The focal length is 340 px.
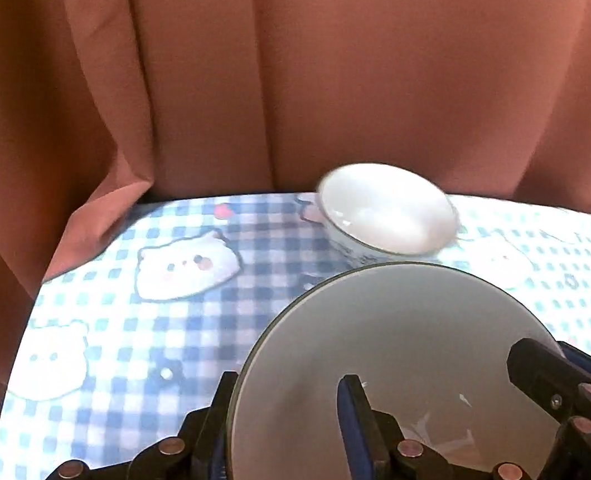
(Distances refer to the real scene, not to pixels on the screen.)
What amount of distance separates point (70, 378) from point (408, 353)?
26.2cm

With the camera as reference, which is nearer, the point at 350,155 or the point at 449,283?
the point at 449,283

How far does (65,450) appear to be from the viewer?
0.18m

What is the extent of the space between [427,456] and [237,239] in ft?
0.98

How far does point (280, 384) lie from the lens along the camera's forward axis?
0.10 meters

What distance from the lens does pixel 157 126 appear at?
0.962ft

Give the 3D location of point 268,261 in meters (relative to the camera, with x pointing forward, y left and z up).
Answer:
(0.325, 0.026, -0.020)

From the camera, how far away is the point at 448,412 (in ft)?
0.41

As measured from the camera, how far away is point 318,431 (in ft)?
0.38

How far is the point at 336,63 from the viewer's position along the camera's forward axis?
0.29 meters

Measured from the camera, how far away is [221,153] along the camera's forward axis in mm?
343

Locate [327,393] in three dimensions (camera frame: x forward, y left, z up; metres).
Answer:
(0.119, -0.012, -0.057)

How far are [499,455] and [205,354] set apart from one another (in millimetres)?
217

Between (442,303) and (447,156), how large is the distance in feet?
1.03

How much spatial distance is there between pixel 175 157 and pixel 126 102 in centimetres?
9.0

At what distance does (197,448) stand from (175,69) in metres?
0.28

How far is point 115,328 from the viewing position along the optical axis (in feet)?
0.86

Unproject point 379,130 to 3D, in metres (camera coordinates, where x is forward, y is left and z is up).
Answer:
(0.351, -0.090, 0.120)

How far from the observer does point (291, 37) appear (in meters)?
0.27

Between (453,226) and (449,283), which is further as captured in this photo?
(453,226)

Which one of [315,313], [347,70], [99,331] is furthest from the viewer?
[347,70]

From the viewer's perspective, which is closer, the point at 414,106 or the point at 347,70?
the point at 347,70

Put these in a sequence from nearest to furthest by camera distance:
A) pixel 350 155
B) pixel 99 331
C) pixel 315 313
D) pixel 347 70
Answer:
pixel 315 313
pixel 99 331
pixel 347 70
pixel 350 155
